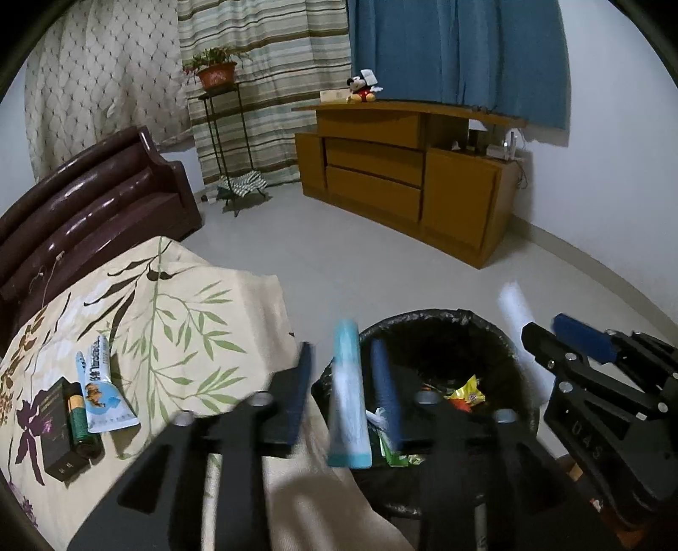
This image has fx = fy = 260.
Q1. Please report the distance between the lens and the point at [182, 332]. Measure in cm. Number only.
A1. 18.5

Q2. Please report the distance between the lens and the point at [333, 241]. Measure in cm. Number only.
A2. 137.7

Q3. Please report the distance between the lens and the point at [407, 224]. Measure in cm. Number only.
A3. 130.9

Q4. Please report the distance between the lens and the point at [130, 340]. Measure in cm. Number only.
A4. 18.2

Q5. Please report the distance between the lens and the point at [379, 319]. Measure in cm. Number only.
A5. 96.1

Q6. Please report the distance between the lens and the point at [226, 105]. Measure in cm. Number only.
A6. 146.0

